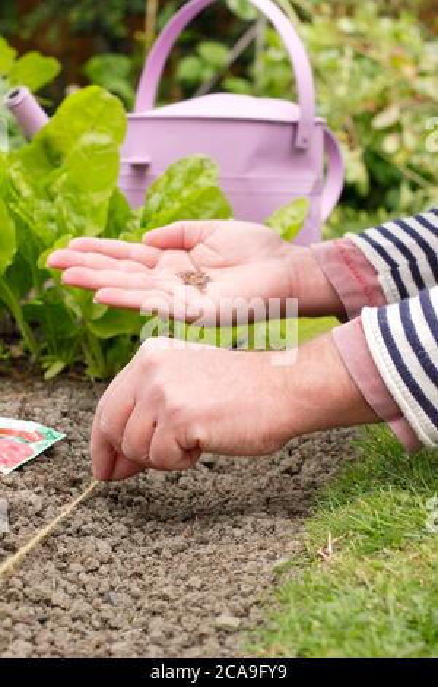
Distance of the point at column 25, row 157 from the lens, in feet?
approx. 4.3 feet
Give me the depth of the watering can handle at column 332, row 174. Report lengths in feet.
approx. 5.2 feet
What depth would a depth sensor at the camera report for the green leaf at column 86, row 186, in feet?
approx. 4.1 feet
Can you tell how far the pink cuff at column 373, row 380 is from the camera, in feet?
approx. 3.3 feet
hey which is further back, the point at column 316, row 364 or the point at column 34, row 67
the point at column 34, row 67
